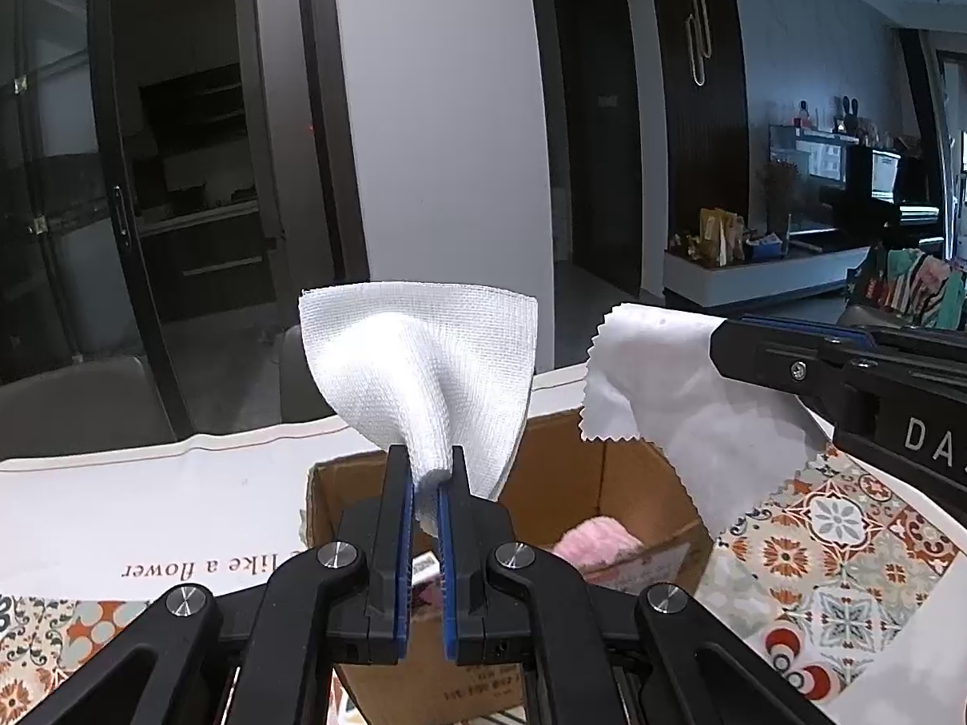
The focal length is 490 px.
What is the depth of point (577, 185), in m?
3.35
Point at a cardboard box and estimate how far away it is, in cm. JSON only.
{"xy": [565, 479], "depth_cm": 36.9}
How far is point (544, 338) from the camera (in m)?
1.61
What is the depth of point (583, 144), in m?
3.14
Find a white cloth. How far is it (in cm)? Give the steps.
Location: (427, 367)
Opposite edges: (330, 405), (527, 413)
Size in the image = sqrt((527 - 330)^2 + (413 - 405)^2) = 197 px
True size ≈ 5.7 cm
Distance from the camera = focal length * true size / size in the image = 490 * 5.7 / 197 = 14.2 cm
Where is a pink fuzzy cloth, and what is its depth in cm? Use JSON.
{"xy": [596, 544], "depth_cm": 30.9}
